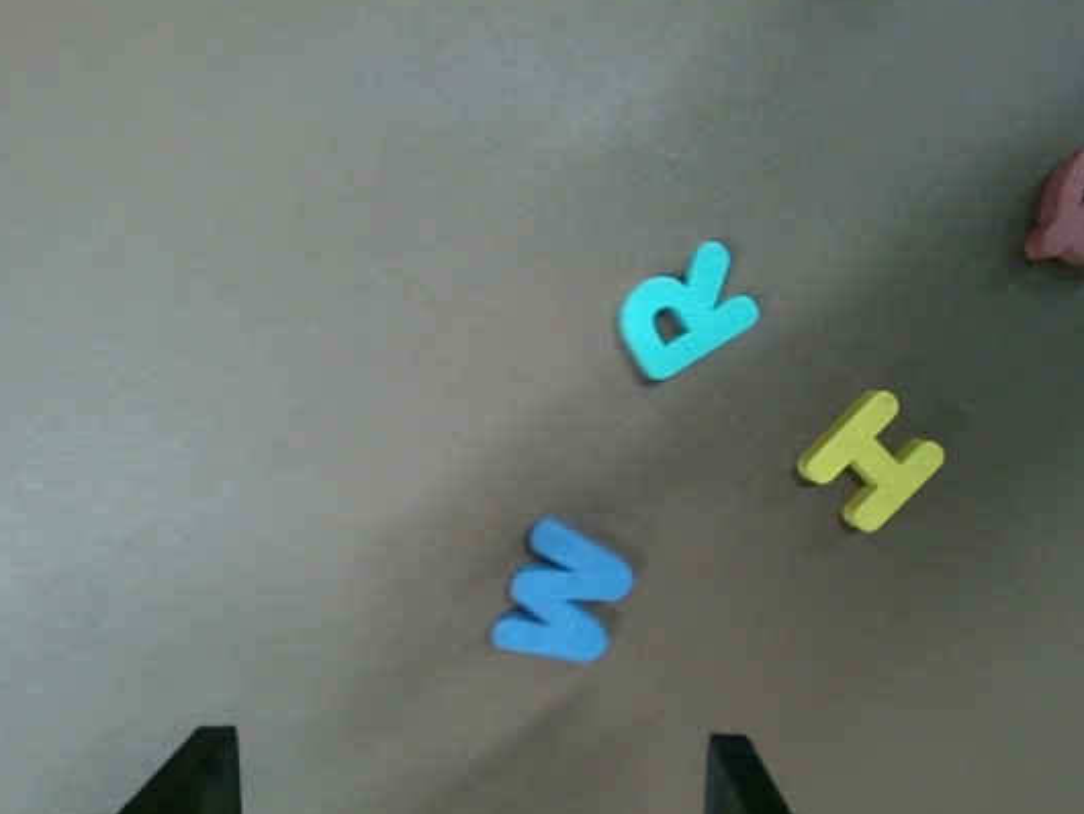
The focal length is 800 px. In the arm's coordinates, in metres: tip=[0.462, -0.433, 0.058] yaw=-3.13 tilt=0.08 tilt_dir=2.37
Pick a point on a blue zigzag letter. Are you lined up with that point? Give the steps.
Blue zigzag letter: at (551, 626)
Where the gripper would land: (475, 656)
Gap right in the picture ≈ 0.022 m
Gap up in the picture ≈ 0.011 m
Picture right, in the arm's axes = (cos(yaw), sin(yaw)) = (cos(-3.13), sin(-3.13)) = (-1.000, -0.012)
Picture up, in the arm's axes = (-sin(yaw), cos(yaw)) = (0.012, -1.000)
Move = gap right × picture right + gap up × picture up = 0.022 × (-1.000, -0.012) + 0.011 × (0.012, -1.000) = (-0.022, -0.011) m
New position = tip + move = (0.462, -0.433) + (-0.022, -0.011) = (0.440, -0.444) m
Distance to move = √((-0.022)² + (-0.011)²) = 0.025 m
Lined up (within 0.02 m)? 0.025 ≥ 0.02, so no
